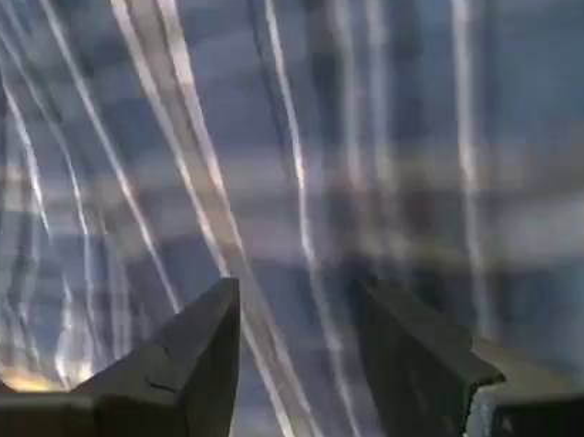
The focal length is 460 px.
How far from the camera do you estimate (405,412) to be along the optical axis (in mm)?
80

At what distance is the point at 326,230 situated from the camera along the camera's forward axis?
0.11 meters

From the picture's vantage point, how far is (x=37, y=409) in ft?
0.11

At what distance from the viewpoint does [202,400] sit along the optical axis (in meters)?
0.06

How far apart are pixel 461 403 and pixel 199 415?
3.5 cm

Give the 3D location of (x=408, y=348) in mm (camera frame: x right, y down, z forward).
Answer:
(19, 21, 77)

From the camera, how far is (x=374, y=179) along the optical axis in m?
0.11

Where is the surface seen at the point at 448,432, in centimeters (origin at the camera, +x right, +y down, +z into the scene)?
(2.2, 3.0, 6.6)

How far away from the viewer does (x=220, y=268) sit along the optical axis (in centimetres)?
13.2

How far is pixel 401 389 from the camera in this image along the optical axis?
81mm

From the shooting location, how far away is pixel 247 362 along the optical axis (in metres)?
0.14

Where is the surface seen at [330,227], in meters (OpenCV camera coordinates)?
(0.009, 0.002, 0.113)

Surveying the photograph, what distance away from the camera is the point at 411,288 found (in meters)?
0.11
